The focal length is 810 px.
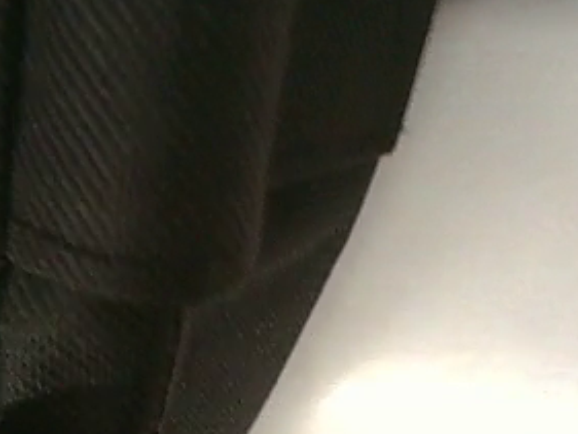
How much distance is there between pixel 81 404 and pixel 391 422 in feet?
0.363

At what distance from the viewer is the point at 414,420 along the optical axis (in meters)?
0.179

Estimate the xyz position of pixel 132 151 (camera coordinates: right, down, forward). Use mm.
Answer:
(-15, -6, 75)

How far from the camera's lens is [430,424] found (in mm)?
177

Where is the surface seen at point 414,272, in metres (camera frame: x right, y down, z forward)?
(0.025, 0.012, 0.170)

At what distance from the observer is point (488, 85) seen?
15.4 cm

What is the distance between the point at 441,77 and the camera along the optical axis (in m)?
0.157

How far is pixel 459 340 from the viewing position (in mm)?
169

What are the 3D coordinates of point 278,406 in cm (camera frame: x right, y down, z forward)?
(-0.3, 4.6, 19.4)

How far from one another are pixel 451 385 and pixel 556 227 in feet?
0.131

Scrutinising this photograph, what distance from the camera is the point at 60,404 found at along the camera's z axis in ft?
0.275

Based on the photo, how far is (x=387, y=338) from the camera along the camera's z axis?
176mm

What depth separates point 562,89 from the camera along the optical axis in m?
0.149

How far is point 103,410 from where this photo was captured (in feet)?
0.277
